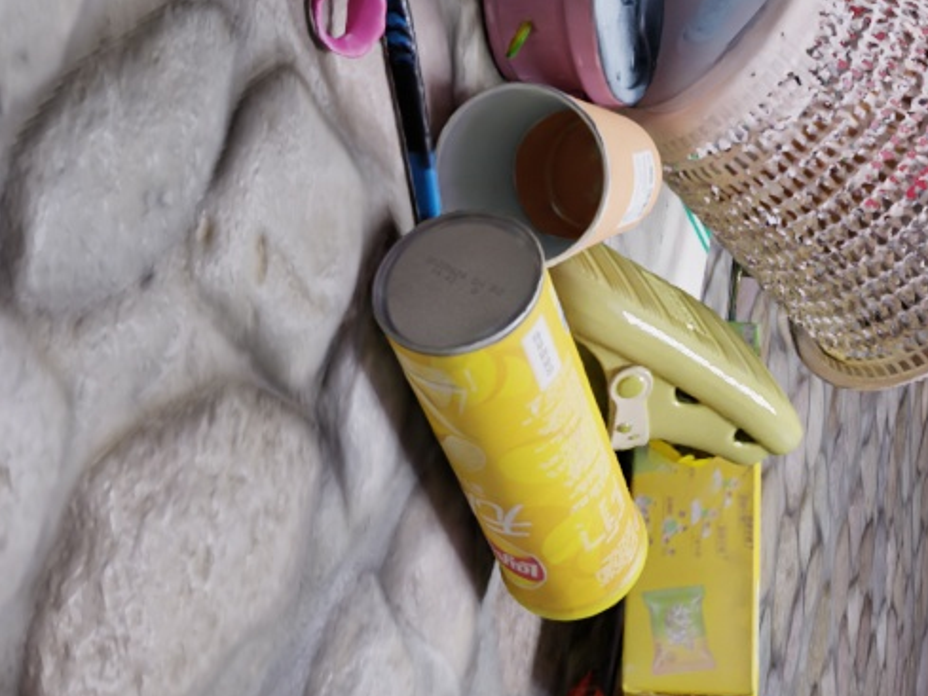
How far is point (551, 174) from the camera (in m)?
0.73
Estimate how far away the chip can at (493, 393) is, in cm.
73.9
